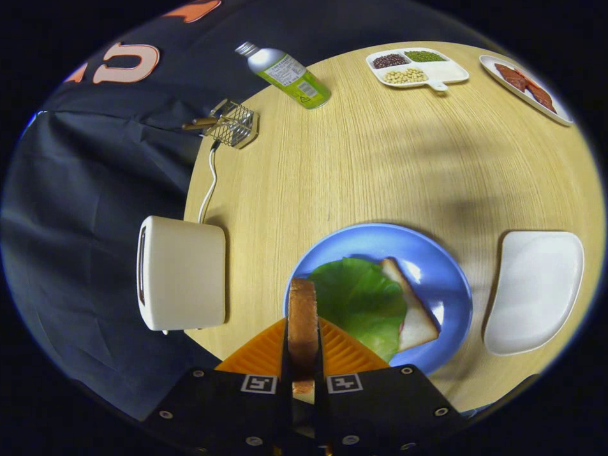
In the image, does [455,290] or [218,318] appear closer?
[455,290]

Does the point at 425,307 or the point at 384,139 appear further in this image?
the point at 384,139

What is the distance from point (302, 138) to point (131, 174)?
0.94 metres

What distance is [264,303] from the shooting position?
0.31 metres

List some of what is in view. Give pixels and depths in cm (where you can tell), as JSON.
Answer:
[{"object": "green leaf", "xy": [360, 297], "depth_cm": 18.8}, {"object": "blue plate", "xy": [442, 279], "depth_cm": 16.0}, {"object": "white tray", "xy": [533, 289]}, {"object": "wire rack", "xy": [234, 123]}, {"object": "round wooden table", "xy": [374, 164], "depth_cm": 24.4}, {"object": "green bottle", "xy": [284, 74]}]

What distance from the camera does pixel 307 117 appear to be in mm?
332

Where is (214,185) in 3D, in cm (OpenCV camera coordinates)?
(-22.8, -12.6, 49.3)

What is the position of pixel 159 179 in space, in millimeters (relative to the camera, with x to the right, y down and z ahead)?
(-733, -292, 853)

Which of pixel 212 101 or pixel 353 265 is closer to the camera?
pixel 353 265

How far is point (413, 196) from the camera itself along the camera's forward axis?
0.21m

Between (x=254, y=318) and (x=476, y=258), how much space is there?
0.34 meters

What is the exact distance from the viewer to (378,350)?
16.0 centimetres

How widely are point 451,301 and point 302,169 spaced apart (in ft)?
0.94

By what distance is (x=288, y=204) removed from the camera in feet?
1.05

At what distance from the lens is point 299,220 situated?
0.989ft

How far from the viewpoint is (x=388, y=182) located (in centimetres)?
22.9

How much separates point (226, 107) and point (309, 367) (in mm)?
496

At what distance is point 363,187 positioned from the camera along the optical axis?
9.81 inches
